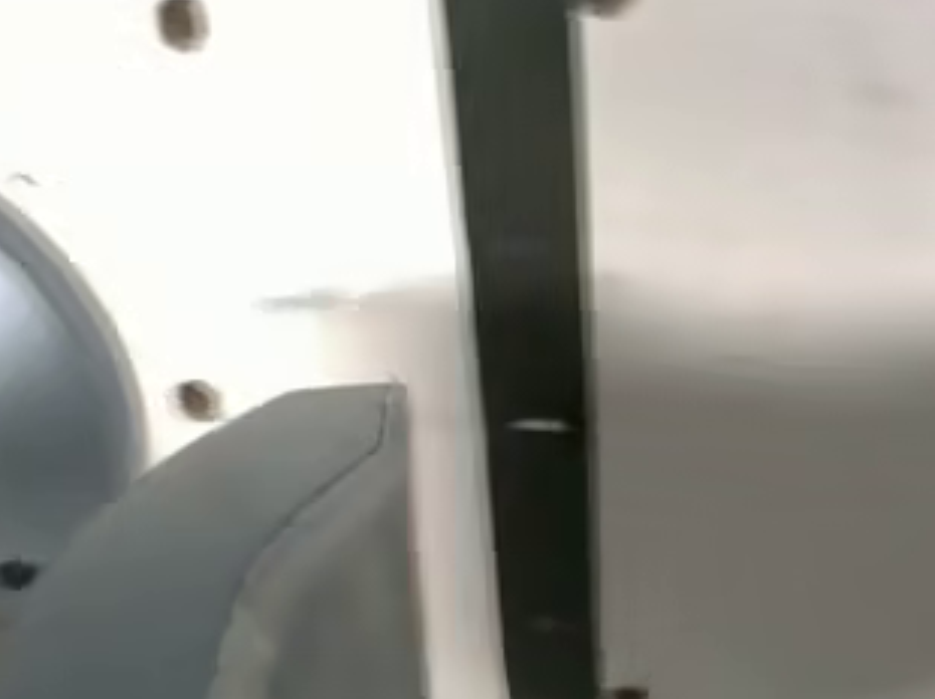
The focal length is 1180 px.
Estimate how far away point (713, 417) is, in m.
0.20
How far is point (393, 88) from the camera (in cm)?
17.9
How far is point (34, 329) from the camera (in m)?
0.20
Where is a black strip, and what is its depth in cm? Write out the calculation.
Location: (520, 293)
Edges: (467, 317), (588, 312)
Span in the image = √((588 - 467)² + (317 - 312)²) = 121 px
Physical span ≈ 2.0 cm
Depth = focal length × physical span / span in the image = 1180 × 2.0 / 121 = 19.5 cm
